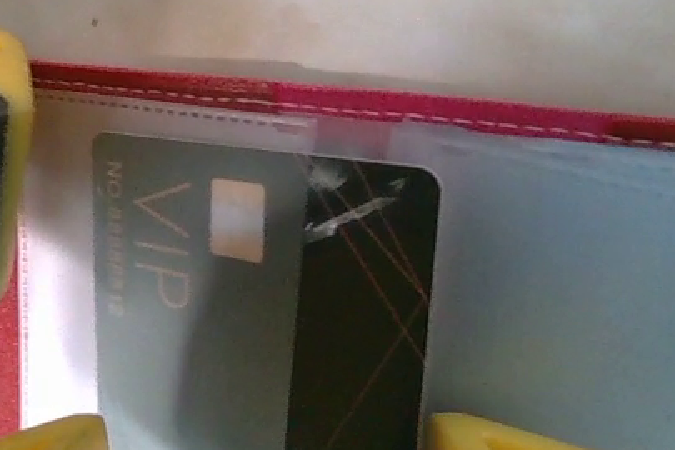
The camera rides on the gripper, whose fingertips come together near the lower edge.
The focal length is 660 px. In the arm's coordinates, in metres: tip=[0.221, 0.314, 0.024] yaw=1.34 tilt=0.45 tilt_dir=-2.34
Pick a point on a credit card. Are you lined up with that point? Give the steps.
Credit card: at (262, 344)
Going straight down, the gripper lands at: (294, 405)
Gap right in the image ≈ -0.005 m
Gap up in the image ≈ 0.009 m
Image right, in the arm's axes = (cos(yaw), sin(yaw)) = (cos(1.34), sin(1.34)) = (0.229, 0.973)
Image up, in the arm's axes = (-sin(yaw), cos(yaw)) = (-0.973, 0.229)
Move = gap right × image right + gap up × image up = -0.005 × (0.229, 0.973) + 0.009 × (-0.973, 0.229) = (-0.010, -0.003) m
Goal = tip + move = (0.221, 0.314) + (-0.010, -0.003) = (0.211, 0.311) m
Distance to move = √((-0.010)² + (-0.003)²) = 0.010 m
Lined up (within 0.02 m)? 0.010 < 0.02, so yes
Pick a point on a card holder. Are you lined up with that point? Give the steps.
Card holder: at (612, 294)
Going straight down, the gripper lands at: (294, 405)
Gap right in the image ≈ 0.044 m
Gap up in the image ≈ 0.024 m
Image right, in the arm's axes = (cos(yaw), sin(yaw)) = (cos(1.34), sin(1.34)) = (0.229, 0.973)
Image up, in the arm's axes = (-sin(yaw), cos(yaw)) = (-0.973, 0.229)
Move = gap right × image right + gap up × image up = 0.044 × (0.229, 0.973) + 0.024 × (-0.973, 0.229) = (-0.013, 0.048) m
Goal = tip + move = (0.221, 0.314) + (-0.013, 0.048) = (0.208, 0.362) m
Distance to move = √((-0.013)² + 0.048²) = 0.050 m
Lined up (within 0.02 m)? 0.050 ≥ 0.02, so no
